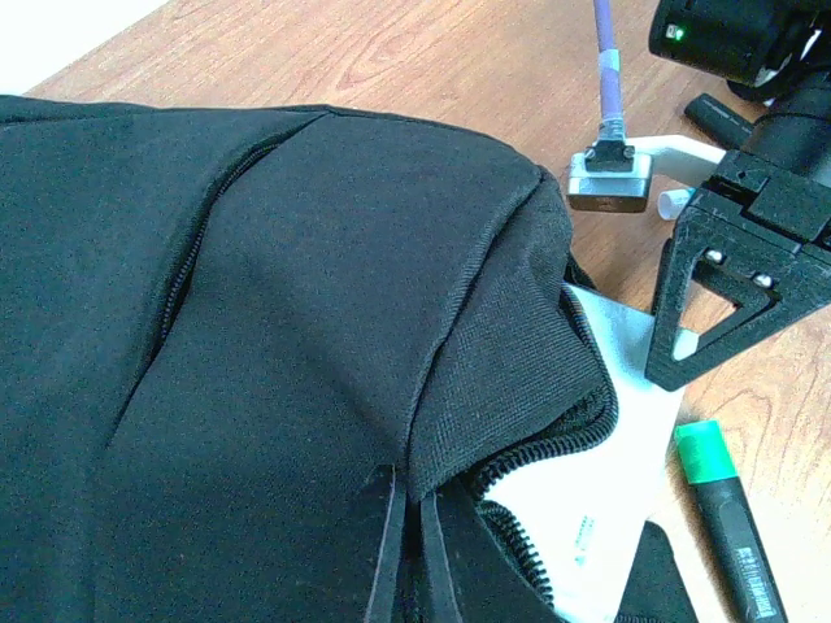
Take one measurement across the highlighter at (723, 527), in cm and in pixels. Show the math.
Physical size: about 2.4 cm
Endpoints: (708, 533), (752, 517)
Apparent size = sqrt((752 - 708)^2 + (533 - 517)^2) = 47 px
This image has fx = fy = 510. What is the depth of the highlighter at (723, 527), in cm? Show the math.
Distance from the camera = focal length * physical size / apparent size = 510 * 2.4 / 47 = 26.0 cm
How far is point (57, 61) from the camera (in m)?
0.430
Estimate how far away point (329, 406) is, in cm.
14.8
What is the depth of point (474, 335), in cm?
11.6
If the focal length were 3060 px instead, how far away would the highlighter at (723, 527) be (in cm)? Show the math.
Distance from the camera = focal length * physical size / apparent size = 3060 * 2.4 / 47 = 156.3 cm
